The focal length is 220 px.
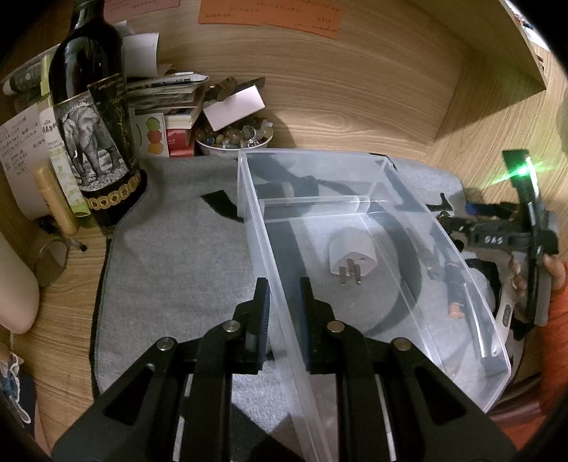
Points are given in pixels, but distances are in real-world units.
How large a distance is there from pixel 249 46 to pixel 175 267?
300 millimetres

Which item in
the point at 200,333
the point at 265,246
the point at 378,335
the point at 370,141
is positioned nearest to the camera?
the point at 265,246

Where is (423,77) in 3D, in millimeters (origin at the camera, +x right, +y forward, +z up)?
(278, 286, 303)

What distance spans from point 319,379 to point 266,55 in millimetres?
383

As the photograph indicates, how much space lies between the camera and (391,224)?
0.217 m

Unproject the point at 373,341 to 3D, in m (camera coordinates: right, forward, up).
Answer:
(0.034, 0.071, -0.043)

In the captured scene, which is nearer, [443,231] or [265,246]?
[265,246]

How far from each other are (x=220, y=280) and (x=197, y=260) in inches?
1.13

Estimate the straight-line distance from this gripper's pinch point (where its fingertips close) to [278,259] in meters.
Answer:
0.068

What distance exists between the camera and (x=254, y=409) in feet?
0.358

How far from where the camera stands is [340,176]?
21.7 cm

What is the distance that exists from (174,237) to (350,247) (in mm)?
160

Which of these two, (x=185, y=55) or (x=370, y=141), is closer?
(x=185, y=55)

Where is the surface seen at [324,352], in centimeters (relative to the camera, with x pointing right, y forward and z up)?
(1.4, 6.8, -4.3)

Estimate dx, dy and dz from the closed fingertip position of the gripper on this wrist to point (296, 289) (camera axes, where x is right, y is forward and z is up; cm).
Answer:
(1.1, 5.0, -1.6)

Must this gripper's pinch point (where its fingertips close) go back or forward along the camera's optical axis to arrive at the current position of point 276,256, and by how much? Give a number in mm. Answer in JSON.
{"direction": "forward", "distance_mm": 69}

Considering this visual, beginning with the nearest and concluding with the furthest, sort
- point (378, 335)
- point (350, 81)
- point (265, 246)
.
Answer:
1. point (265, 246)
2. point (378, 335)
3. point (350, 81)

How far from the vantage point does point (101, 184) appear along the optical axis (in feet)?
0.434

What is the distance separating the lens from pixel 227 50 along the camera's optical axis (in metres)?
0.222

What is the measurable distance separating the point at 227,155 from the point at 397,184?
19.5 cm

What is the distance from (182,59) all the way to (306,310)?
1.107ft

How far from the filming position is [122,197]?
0.157 m

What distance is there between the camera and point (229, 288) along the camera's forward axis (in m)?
0.169

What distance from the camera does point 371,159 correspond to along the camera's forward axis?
207 mm

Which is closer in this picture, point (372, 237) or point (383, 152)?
point (372, 237)

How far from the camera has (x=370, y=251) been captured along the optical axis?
0.581 ft

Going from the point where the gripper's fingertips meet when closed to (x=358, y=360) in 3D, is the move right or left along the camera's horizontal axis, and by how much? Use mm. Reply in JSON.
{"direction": "right", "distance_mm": 24}
